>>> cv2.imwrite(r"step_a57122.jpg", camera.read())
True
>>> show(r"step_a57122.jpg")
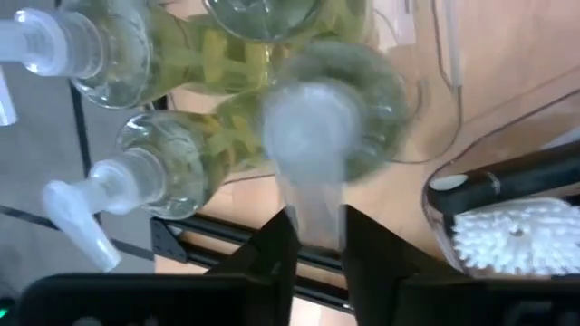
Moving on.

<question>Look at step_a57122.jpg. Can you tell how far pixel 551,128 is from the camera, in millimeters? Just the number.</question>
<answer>269</answer>
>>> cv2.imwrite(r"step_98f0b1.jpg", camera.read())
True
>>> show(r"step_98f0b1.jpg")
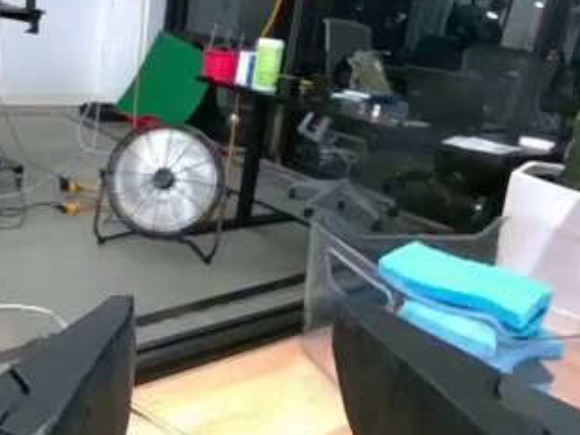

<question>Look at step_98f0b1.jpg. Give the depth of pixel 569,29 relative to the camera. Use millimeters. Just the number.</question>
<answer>2971</answer>
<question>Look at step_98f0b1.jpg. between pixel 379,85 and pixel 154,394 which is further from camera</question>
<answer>pixel 379,85</answer>
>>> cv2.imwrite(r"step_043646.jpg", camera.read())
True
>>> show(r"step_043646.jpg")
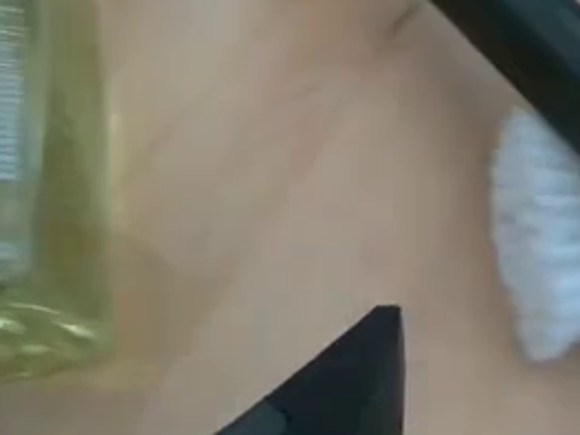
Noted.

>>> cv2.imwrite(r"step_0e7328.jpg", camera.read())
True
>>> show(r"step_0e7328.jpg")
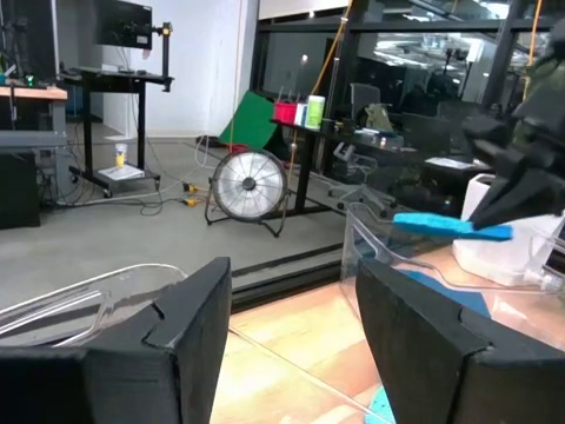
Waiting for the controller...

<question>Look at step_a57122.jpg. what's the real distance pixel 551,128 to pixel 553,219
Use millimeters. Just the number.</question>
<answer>118</answer>
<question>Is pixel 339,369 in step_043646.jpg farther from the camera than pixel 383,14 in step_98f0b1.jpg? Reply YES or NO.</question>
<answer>NO</answer>
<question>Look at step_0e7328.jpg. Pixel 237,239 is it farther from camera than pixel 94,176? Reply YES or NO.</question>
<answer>NO</answer>
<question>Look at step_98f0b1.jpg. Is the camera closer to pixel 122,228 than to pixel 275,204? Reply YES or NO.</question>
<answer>YES</answer>
